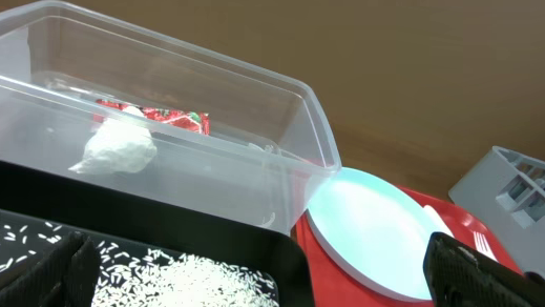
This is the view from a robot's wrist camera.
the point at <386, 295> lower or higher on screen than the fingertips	Lower.
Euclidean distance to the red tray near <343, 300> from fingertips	0.247 m.
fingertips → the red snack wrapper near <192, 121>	0.337 m.
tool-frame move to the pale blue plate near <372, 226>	0.128 m to the right, then 0.203 m down, then 0.235 m forward.
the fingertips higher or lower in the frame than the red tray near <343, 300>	Higher.
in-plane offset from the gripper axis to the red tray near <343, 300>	0.073 m to the right, then 0.196 m down.
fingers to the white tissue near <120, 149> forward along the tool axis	0.153 m.
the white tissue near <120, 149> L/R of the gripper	Left.
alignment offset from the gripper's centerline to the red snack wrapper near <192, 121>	0.086 m to the left, then 0.103 m down.
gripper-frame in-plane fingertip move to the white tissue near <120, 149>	0.107 m to the left, then 0.055 m down.
